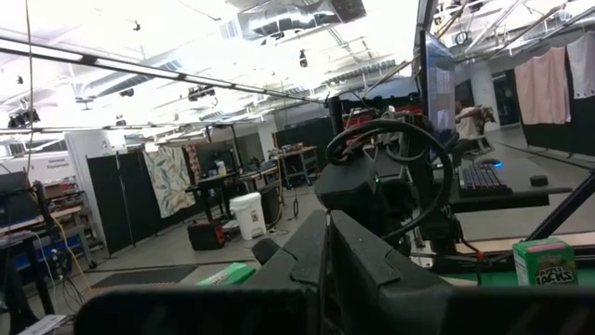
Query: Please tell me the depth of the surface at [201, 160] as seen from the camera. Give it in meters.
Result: Roughly 4.42 m
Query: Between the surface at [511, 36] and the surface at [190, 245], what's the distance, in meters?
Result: Roughly 5.74 m
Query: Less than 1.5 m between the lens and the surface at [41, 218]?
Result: No
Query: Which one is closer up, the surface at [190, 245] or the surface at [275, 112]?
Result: The surface at [190, 245]
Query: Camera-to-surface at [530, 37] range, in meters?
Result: Roughly 4.53 m
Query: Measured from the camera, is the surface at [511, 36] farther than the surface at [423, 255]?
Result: Yes
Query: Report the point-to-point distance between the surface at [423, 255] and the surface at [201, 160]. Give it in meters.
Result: Roughly 4.08 m
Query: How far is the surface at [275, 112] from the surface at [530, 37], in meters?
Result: Roughly 4.21 m
